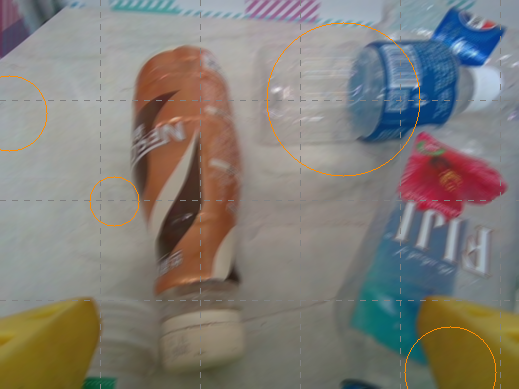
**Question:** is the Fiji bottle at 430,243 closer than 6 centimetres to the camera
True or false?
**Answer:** False

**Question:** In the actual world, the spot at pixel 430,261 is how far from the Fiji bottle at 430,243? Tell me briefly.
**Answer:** Roughly 0.8 centimetres in a straight line.

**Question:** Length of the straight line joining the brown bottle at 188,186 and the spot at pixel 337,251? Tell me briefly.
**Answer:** My estimate is 8.9 centimetres.

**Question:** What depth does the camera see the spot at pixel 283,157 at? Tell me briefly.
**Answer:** About 21.8 centimetres.

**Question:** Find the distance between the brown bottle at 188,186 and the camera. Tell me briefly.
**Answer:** 13.9 centimetres, roughly.

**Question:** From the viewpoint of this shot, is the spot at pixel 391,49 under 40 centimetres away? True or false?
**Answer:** True

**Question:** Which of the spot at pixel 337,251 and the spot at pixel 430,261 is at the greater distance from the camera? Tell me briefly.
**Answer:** The spot at pixel 337,251.

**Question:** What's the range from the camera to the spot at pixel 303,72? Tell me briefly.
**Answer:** About 18.8 centimetres from the camera.

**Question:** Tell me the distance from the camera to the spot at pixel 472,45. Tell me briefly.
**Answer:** Roughly 22.5 centimetres from the viewpoint.

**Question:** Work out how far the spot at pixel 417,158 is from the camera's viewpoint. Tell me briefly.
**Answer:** 14.7 centimetres from the camera.

